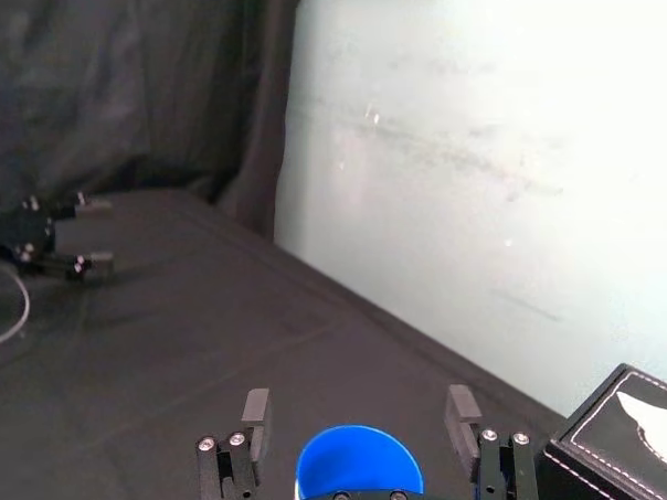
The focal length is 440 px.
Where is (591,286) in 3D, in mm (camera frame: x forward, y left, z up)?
(606, -361, -51)

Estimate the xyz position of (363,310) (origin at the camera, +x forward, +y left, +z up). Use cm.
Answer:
(55.0, -3.8, -7.7)

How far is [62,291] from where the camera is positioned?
1.746 ft

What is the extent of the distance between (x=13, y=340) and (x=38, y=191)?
452mm

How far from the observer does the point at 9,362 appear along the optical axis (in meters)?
0.412

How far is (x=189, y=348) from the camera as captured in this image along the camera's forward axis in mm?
455

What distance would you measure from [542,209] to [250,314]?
443 millimetres

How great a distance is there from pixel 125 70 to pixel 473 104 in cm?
61.5

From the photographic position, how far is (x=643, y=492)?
0.751ft

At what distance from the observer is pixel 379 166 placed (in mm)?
866

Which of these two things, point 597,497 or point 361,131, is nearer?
point 597,497

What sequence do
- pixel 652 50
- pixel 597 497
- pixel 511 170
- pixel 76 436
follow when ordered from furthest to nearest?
pixel 511 170, pixel 652 50, pixel 76 436, pixel 597 497

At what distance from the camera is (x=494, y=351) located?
749mm

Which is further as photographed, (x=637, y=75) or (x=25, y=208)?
(x=637, y=75)

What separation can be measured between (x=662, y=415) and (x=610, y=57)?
45.2cm

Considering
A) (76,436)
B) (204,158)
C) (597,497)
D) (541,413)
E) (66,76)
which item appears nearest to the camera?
(597,497)

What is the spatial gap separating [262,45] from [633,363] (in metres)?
0.859

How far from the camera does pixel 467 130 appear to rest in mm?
704

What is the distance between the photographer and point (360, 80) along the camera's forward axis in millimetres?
858

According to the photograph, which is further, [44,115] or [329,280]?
[44,115]

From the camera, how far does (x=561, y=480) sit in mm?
255

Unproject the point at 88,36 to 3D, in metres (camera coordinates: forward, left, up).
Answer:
(0.747, 0.419, 0.366)

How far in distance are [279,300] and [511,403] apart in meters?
0.291
